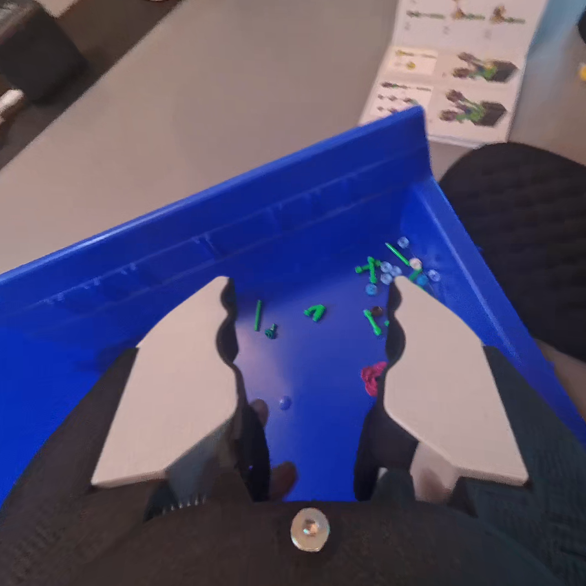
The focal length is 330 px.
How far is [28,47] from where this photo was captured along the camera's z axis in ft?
1.116

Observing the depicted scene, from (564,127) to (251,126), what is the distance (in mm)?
265

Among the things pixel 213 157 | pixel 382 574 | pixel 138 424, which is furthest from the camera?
pixel 213 157

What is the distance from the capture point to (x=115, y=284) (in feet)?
0.680

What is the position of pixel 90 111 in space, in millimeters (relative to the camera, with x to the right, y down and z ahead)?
(-208, -187, 362)

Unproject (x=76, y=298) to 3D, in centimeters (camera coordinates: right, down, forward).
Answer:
(-12.9, 0.4, 20.7)

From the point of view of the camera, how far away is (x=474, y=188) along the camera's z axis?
0.770 ft

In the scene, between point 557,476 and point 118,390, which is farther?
point 118,390

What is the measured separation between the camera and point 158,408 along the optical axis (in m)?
0.074

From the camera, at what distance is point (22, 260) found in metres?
0.314

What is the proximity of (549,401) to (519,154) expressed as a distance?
180mm

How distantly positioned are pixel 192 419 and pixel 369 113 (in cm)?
30.3

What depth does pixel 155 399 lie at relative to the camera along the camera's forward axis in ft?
0.252

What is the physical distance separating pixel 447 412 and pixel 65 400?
0.247 metres

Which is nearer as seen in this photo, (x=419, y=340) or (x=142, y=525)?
(x=142, y=525)

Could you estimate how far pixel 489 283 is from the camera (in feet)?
0.593

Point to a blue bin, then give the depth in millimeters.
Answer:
(218,225), 193 millimeters

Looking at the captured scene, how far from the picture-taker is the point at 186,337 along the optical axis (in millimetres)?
96
